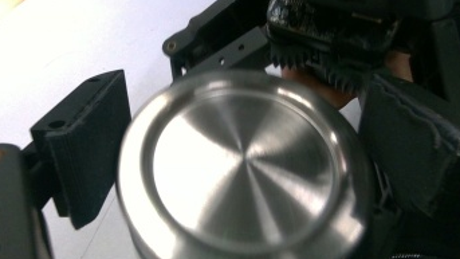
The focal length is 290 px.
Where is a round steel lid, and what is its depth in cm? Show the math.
Position in the image: (244, 184)
Opposite edges: (118, 173), (369, 173)
Size in pixels = 369 - 118 = 251 px
True size ≈ 7.0 cm
Distance from the camera = focal length * true size / size in pixels = 290 * 7.0 / 251 = 8.1 cm
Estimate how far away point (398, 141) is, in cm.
8.0
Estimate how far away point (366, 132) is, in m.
0.093
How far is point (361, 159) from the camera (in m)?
0.083
